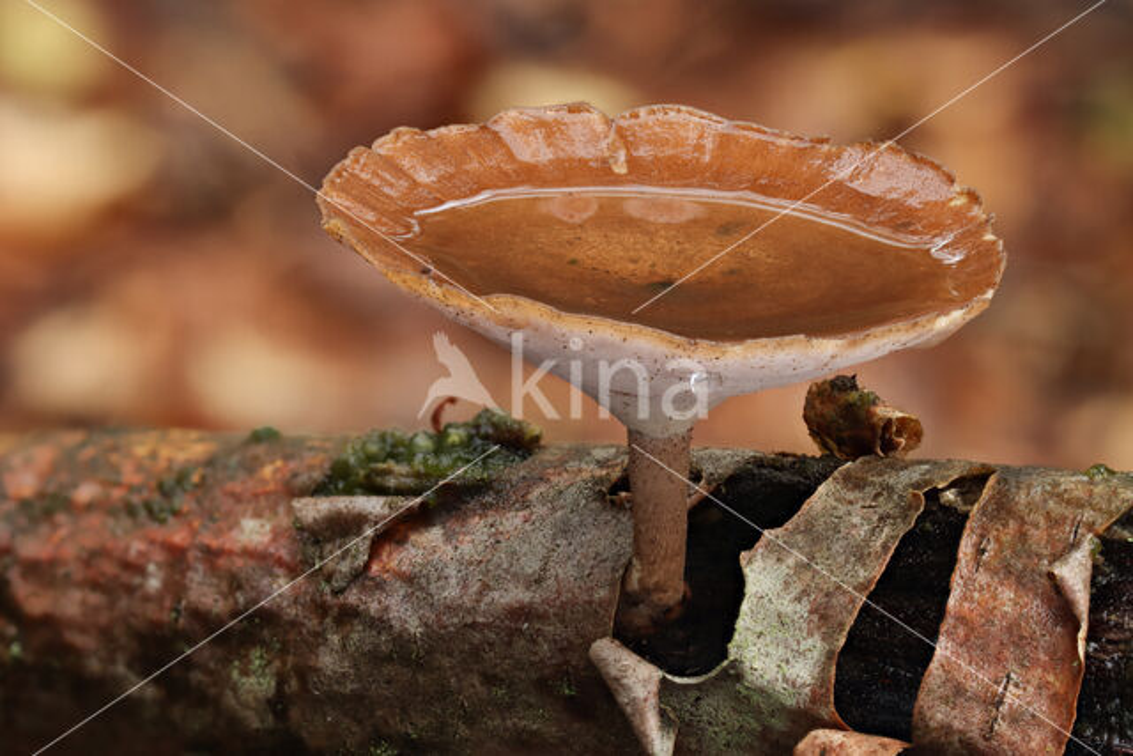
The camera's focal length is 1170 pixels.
Please report the distance between the lens and the mushroom. Answer in a sentence.

The camera is separated from the mushroom by 3.3 in.

depth from camera for the green moss at [429, 455]
Answer in a sentence.

The green moss at [429, 455] sits 3.6 in from the camera.

What's the camera's distance to the mushroom stem? Answer in a sentence.

The camera depth at the mushroom stem is 3.2 in.

Depth of the spot at [531, 192] from the viewer? Answer in a sentence.

The z-distance from the camera to the spot at [531, 192] is 3.5 in.

What's the z-distance of the brown leaf fragment at [857, 422] from the camera? Answer in a sentence.

From the viewpoint of this photo, the brown leaf fragment at [857, 422] is 3.5 in away.

need distance the mushroom at [632, 248] to the brown leaf fragment at [857, 422]
Answer in a sentence.

As the crow flies, the mushroom at [632, 248] to the brown leaf fragment at [857, 422] is 0.9 in.

